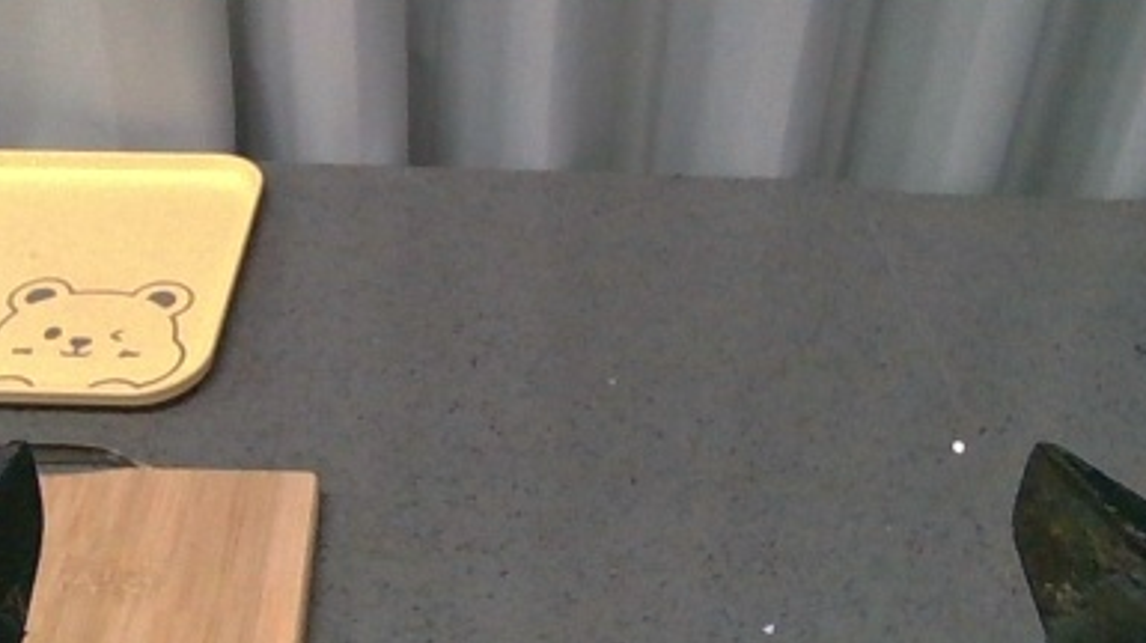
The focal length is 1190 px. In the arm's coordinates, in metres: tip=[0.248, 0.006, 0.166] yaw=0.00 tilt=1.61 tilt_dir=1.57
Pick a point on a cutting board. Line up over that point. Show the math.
Cutting board: at (177, 573)
Where the gripper would land: below the image
Gap right in the image ≈ -0.099 m
Gap up in the image ≈ 0.243 m
Image right, in the arm's axes = (cos(yaw), sin(yaw)) = (cos(0.00), sin(0.00)) = (1.000, 0.000)
Image up, in the arm's axes = (-sin(yaw), cos(yaw)) = (0.000, 1.000)
Move = gap right × image right + gap up × image up = -0.099 × (1.000, 0.000) + 0.243 × (0.000, 1.000) = (-0.099, 0.243) m
Target = tip + move = (0.248, 0.006) + (-0.099, 0.243) = (0.149, 0.249) m
Length of the move = √((-0.099)² + 0.243²) = 0.262 m
Lined up to begin with (within 0.02 m)? 0.262 ≥ 0.02, so no
